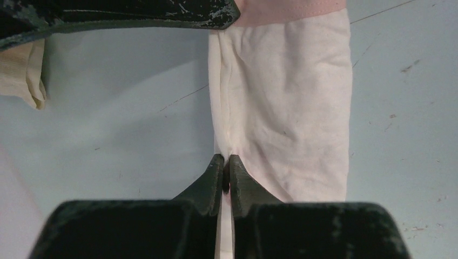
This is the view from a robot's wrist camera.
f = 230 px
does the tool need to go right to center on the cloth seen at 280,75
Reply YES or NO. YES.
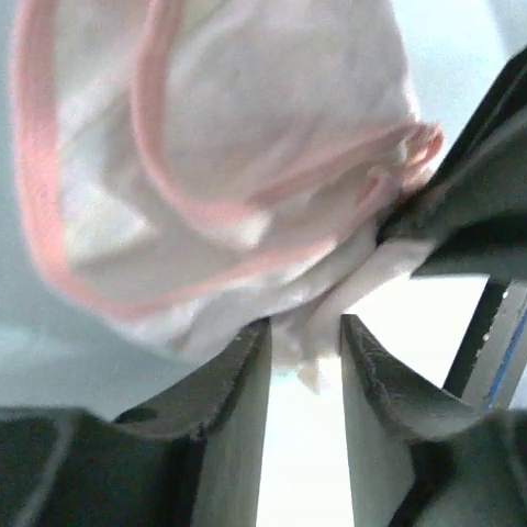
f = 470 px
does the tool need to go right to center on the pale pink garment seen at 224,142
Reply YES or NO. NO.
